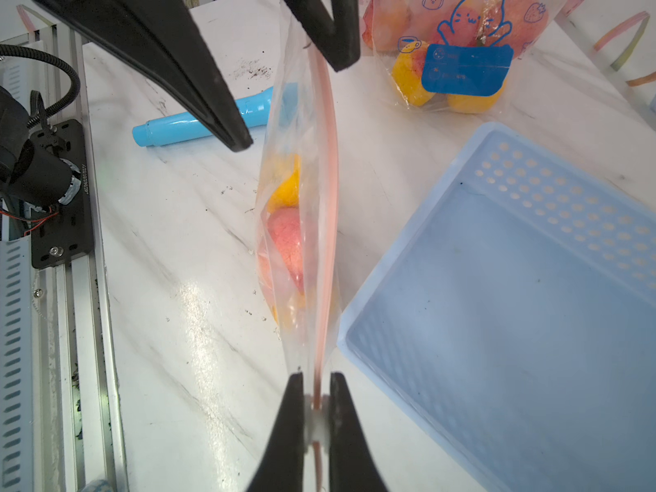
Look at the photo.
estimated depth of point (66, 342) = 299 millimeters
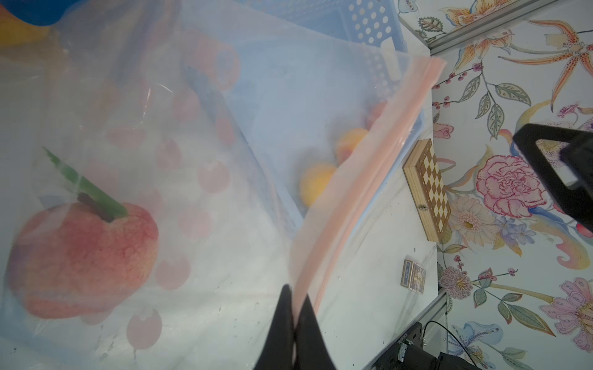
estimated depth of point (450, 45) = 645 millimeters
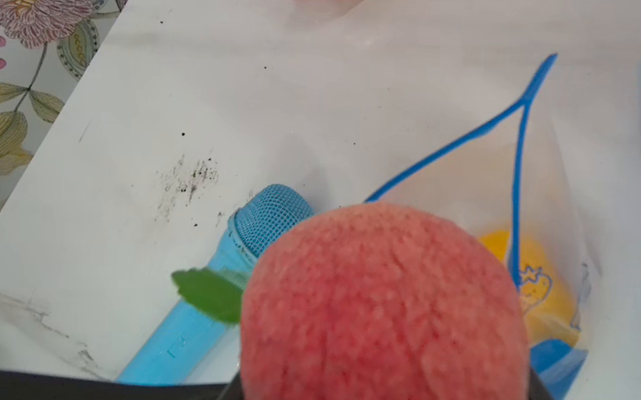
estimated depth of point (401, 398) = 71 millimeters
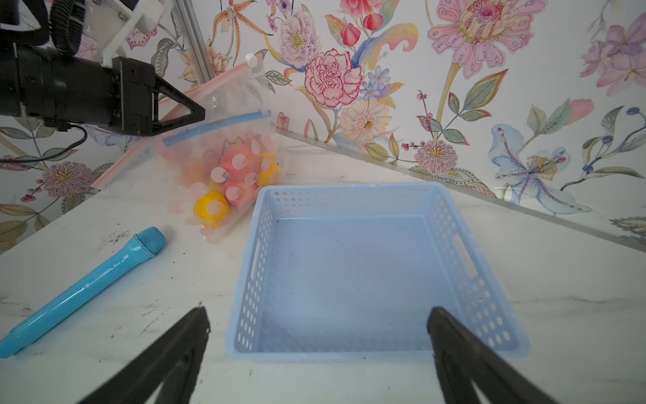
estimated depth of the basket @ (350, 201) = 439 millimeters
